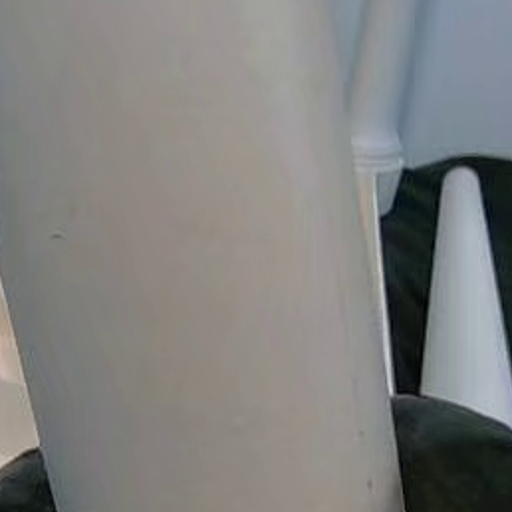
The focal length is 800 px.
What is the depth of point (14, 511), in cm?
7.4
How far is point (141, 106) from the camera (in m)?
0.064
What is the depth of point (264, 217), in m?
0.066
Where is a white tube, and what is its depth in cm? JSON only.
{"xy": [145, 60], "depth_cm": 6.4}
